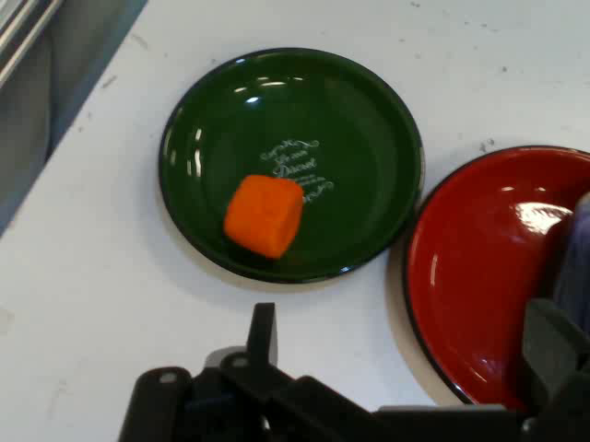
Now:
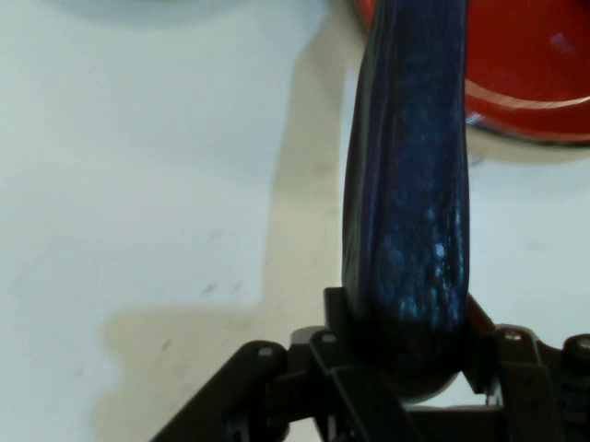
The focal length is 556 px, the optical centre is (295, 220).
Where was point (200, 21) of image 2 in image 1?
[287, 311]
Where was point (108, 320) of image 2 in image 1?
out of view
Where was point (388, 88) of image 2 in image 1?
out of view
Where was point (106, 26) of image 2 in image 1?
[216, 308]
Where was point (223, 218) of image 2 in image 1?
out of view
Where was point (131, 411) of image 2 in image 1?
out of view
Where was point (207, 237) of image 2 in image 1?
out of view
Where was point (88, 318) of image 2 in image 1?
out of view
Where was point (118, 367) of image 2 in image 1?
out of view
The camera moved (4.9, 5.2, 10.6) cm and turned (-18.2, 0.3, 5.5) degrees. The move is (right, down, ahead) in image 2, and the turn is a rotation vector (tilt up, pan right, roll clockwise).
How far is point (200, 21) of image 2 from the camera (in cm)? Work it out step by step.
In image 1: (287, 311)
Lens distortion: small
Corrected for the turn = (287, 311) rotated by (18.2, -0.3, -5.5) degrees = (284, 134)
Disparity in y = 134 − 21 = 113 px
Pixels from centre = 134 − 220 = -86 px
Depth = (focal length × move down − pixels from centre × move ahead) ÷ disparity = (556 × 5.2 − (-86) × 10.6) ÷ 113 = (2891.2 − (-911.6)) ÷ 113 = 3802.8 ÷ 113 = 33.7 cm
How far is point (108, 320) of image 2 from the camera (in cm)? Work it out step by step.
In image 1: out of view, so can't triangulate
Depth by eye ≈ 32.7 cm
